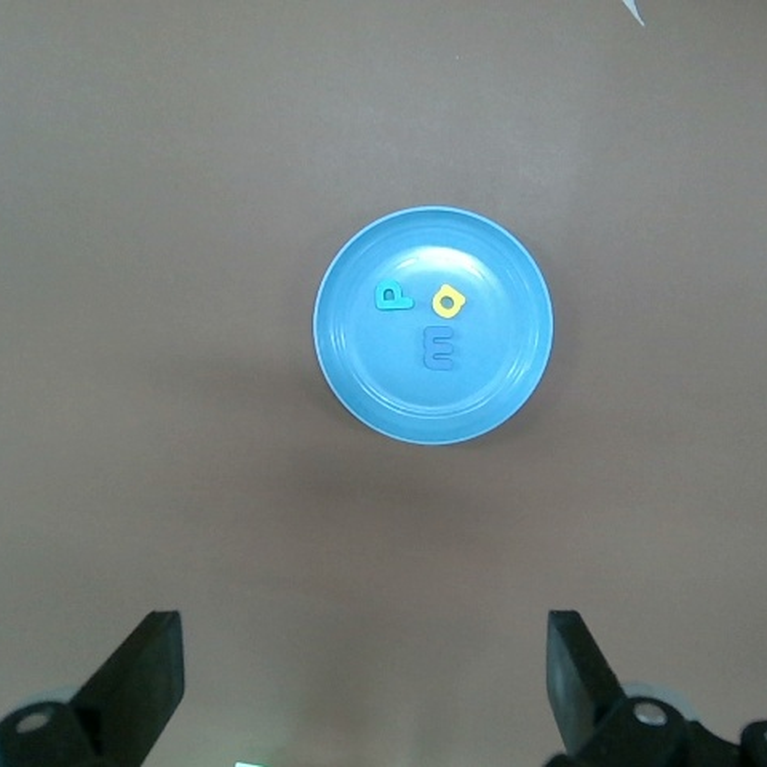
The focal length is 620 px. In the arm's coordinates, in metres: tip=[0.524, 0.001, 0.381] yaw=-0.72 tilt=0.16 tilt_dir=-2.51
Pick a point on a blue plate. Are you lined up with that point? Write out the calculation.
Blue plate: pixel (435, 315)
Where the gripper would land: (408, 355)
Error right in the image ~ 0.024 m
Error up in the image ~ 0.035 m
Image right, in the arm's axes = (cos(yaw), sin(yaw)) = (cos(-0.72), sin(-0.72)) = (0.752, -0.659)
Image up, in the arm's axes = (-sin(yaw), cos(yaw)) = (0.659, 0.752)
Move = error right * image right + error up * image up = 0.024 * (0.752, -0.659) + 0.035 * (0.659, 0.752) = (0.041, 0.011) m
Target = tip + move = (0.524, 0.001) + (0.041, 0.011) = (0.565, 0.012) m
Distance to move = sqrt(0.041**2 + 0.011**2) = 0.042 m
Lined up (within 0.02 m)? 0.042 >= 0.02, so no
